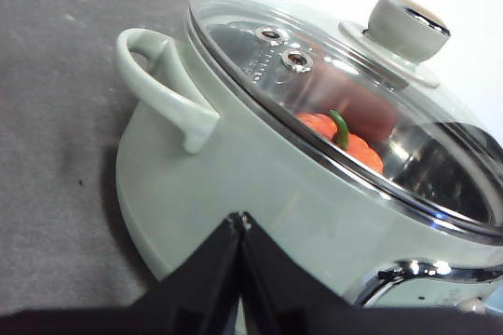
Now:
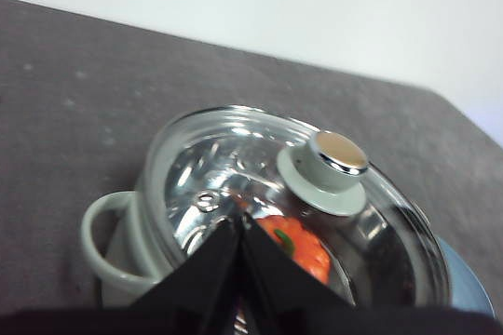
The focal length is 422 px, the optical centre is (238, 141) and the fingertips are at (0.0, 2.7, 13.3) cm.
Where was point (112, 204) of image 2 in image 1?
[146, 44]
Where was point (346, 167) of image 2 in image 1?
[433, 23]
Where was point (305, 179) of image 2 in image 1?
[378, 44]
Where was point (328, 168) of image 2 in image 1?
[412, 22]
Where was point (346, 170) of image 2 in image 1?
[433, 26]
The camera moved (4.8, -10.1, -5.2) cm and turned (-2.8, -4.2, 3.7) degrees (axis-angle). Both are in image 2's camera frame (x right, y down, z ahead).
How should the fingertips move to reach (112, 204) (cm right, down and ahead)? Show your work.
Match in image 1: (146, 44)
Lens distortion: small
Without the rotation = (146, 44) rotated by (2.8, 4.2, -3.7) degrees = (170, 29)
Shift in y = 29 - 204 = -175 px
Pixels from centre = 29 - 141 = -112 px
Depth = (focal length * move down - pixels from centre * move ahead) / shift = (422 * (-10.1) - (-112) * (-5.2)) / (-175) = (-4262.2 - 582.4) / (-175) = -4844.6 / (-175) = 27.7 cm
Right of the camera = (x - centre x) * depth / focal length = (112 - 238) * 27.7 / 422 = -8.3 cm
Down from the camera = (y - centre y) * depth / focal length = (204 - 141) * 27.7 / 422 = 4.1 cm
Offset = (right, down, depth) - fingertips = (-8.3, 4.1, 27.7) - (0.0, 2.7, 13.3) = (-8.3, 1.4, 14.4) cm
Between the fingers? no
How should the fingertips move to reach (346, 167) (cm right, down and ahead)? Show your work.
Match in image 1: (433, 23)
Lens distortion: small
Without the rotation = (433, 23) rotated by (2.8, 4.2, -3.7) degrees = (466, -19)
Shift in y = -19 - 167 = -186 px
Pixels from centre = -19 - 141 = -160 px
Depth = (focal length * move down - pixels from centre * move ahead) / shift = (422 * (-10.1) - (-160) * (-5.2)) / (-186) = (-4262.2 - 832) / (-186) = -5094.2 / (-186) = 27.4 cm
Right of the camera = (x - centre x) * depth / focal length = (346 - 238) * 27.4 / 422 = 7.0 cm
Down from the camera = (y - centre y) * depth / focal length = (167 - 141) * 27.4 / 422 = 1.7 cm
Offset = (right, down, depth) - fingertips = (7.0, 1.7, 27.4) - (0.0, 2.7, 13.3) = (7.0, -1.0, 14.1) cm
Between the fingers? no
